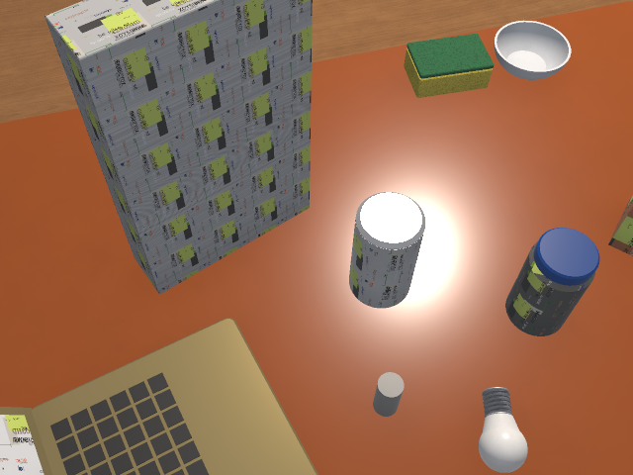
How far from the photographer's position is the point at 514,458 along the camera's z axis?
0.617m

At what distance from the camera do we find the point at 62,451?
2.092 ft

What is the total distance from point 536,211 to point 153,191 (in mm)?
445

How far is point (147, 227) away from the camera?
0.650 metres

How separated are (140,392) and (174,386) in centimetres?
3.2

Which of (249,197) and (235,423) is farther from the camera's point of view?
(249,197)

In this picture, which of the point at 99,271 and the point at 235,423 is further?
the point at 99,271

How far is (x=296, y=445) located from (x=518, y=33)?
2.089ft

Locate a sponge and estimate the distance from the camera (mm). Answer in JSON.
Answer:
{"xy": [447, 65], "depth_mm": 890}

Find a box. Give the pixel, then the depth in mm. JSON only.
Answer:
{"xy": [193, 120], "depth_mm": 587}

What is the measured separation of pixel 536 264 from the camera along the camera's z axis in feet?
2.127

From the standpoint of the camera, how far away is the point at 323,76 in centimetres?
93.3

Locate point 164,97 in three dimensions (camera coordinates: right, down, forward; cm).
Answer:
(-11.9, -10.9, 54.8)

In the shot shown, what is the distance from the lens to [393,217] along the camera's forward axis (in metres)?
0.656

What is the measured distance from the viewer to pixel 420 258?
776mm

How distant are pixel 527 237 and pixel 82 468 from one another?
52.2 cm

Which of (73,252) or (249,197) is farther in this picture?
(73,252)

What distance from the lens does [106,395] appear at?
66.9 cm

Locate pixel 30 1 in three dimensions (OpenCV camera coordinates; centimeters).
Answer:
(-86.4, -71.2, 211.6)
